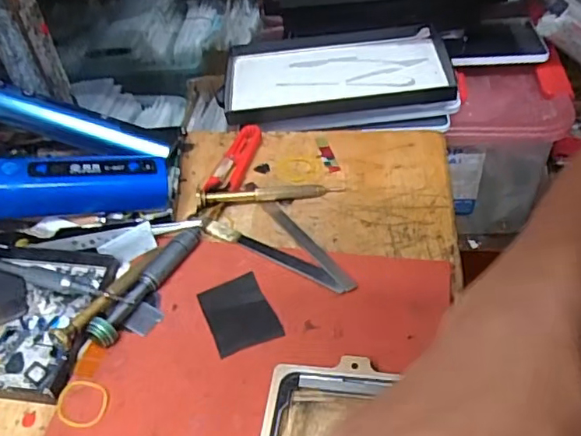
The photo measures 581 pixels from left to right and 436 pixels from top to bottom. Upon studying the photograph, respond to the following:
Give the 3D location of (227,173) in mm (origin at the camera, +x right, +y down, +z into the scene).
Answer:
(-48, -34, 430)

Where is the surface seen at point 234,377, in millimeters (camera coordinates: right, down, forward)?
(-30, 87, 309)

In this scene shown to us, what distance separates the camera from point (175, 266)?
0.36 metres

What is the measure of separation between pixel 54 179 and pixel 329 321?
197 millimetres

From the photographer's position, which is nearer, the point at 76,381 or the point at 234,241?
the point at 76,381

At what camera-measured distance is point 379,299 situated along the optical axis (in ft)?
1.11

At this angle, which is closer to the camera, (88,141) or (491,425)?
(491,425)

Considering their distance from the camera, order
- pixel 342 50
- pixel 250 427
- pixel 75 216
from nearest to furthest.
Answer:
1. pixel 250 427
2. pixel 75 216
3. pixel 342 50

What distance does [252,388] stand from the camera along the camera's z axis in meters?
0.30

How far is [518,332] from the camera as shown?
20.6cm

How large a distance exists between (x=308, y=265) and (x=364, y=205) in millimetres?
70

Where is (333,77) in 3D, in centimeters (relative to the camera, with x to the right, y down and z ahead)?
(3.8, -12.3, 49.9)

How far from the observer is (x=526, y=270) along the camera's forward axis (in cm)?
23.7

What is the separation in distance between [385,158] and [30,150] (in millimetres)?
280

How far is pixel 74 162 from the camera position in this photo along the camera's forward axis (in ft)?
1.24

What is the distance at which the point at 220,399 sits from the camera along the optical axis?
0.30 meters

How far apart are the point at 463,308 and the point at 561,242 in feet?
0.18

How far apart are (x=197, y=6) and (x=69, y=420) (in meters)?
0.66

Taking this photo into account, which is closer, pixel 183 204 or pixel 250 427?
pixel 250 427

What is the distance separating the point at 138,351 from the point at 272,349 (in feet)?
0.25

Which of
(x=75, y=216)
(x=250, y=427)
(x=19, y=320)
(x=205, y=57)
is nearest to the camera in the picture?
(x=250, y=427)

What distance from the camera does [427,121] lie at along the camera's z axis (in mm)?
489

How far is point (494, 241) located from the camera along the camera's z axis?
602mm
